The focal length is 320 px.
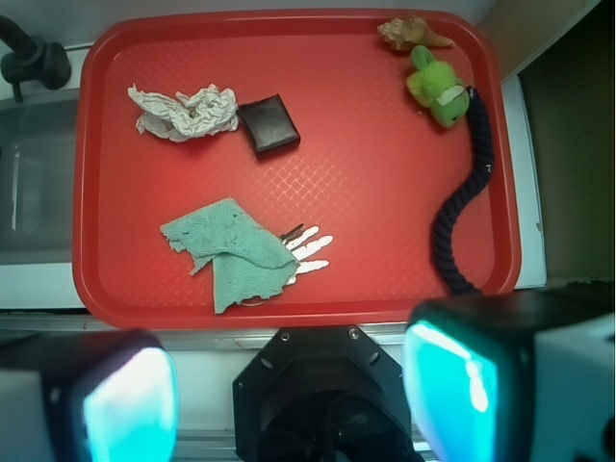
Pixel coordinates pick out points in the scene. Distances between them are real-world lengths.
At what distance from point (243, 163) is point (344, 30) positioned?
16.9 cm

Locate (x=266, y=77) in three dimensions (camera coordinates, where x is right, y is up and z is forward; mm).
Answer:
(-26, 154, 305)

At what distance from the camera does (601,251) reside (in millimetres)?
241

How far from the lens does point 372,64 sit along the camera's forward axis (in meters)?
0.307

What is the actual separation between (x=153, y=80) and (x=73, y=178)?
0.125 meters

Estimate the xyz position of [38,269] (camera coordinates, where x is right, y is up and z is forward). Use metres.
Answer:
(-0.247, -0.034, 0.293)

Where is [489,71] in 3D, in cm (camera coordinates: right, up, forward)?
(19.1, 15.9, 29.1)

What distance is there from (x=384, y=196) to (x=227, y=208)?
14.4 centimetres

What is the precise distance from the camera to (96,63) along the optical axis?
295 millimetres

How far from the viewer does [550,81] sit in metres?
0.270

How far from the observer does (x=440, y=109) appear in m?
0.284

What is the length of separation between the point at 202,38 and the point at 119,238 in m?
0.214

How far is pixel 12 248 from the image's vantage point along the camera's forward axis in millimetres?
296

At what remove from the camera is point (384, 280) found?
28.6 centimetres

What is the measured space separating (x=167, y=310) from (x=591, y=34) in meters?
0.419

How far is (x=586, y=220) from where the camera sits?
0.829 feet

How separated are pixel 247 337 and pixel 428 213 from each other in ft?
0.660

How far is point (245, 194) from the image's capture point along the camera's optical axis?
11.55 inches
